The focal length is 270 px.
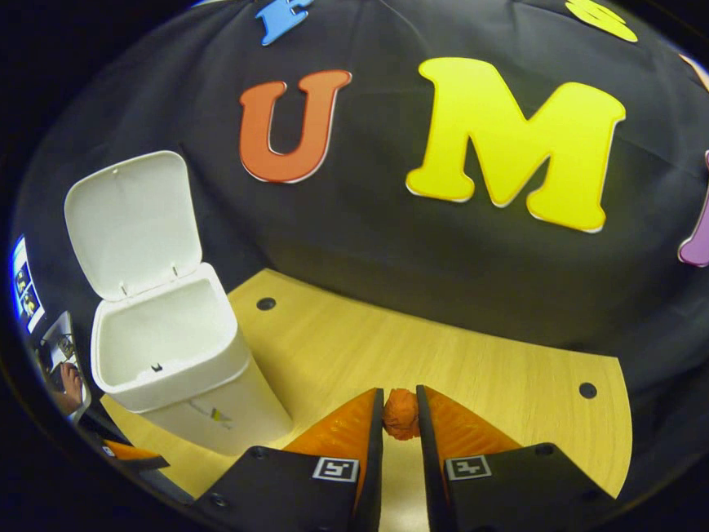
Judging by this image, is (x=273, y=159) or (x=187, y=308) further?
(x=273, y=159)

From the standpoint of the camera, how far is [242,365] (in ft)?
0.76

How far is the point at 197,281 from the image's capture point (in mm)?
331

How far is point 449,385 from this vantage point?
0.46 meters

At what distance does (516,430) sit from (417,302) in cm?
40.1

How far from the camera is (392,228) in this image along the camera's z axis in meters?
0.51

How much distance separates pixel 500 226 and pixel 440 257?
5.53 inches

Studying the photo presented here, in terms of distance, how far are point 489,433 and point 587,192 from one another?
0.44m

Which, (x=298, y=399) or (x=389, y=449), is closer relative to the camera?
(x=389, y=449)

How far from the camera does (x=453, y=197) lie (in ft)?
1.35

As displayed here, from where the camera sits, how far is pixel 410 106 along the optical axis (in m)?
0.36

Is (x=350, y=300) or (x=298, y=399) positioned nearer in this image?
(x=298, y=399)

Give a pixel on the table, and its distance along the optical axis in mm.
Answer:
(498, 379), 452 mm

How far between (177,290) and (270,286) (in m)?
0.47

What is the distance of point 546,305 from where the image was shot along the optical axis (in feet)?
1.41

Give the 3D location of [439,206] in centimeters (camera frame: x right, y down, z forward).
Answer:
(14.7, -12.1, 43.5)

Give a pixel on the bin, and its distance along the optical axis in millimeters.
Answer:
(205, 383), 198 millimeters

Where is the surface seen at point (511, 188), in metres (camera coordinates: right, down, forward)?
(0.247, -0.148, 0.349)

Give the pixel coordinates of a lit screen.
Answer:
(22,298)

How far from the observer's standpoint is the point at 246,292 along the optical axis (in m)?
0.77
